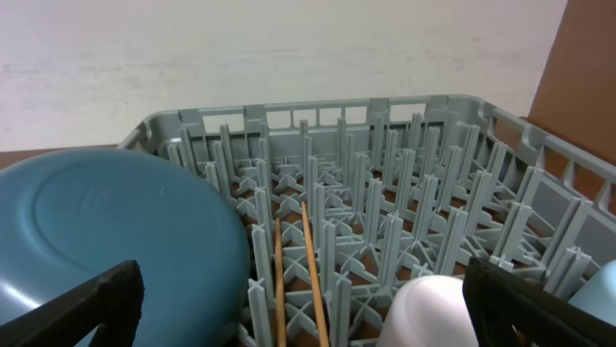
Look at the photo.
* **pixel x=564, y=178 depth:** 0.327 metres
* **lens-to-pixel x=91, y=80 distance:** 0.532 metres
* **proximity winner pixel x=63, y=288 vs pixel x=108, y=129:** Pixel x=63, y=288
